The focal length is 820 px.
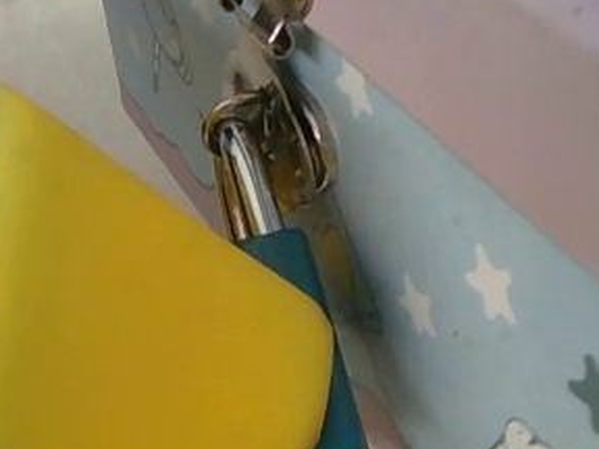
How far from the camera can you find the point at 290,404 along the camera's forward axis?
0.074m

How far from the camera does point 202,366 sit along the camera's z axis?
2.63 inches

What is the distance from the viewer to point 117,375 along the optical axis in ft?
0.201

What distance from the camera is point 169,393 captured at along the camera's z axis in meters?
0.064

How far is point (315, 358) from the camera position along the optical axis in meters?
0.076

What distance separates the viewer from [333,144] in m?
0.093

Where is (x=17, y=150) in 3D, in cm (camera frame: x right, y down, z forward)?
(-1.9, -0.5, 5.8)

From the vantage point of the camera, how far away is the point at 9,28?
324 mm

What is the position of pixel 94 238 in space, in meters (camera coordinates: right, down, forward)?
(-0.015, 0.001, 0.060)

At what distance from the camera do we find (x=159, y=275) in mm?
64

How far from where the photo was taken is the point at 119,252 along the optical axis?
0.203 ft

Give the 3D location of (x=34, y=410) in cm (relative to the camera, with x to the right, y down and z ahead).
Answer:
(-1.8, 1.3, 5.6)
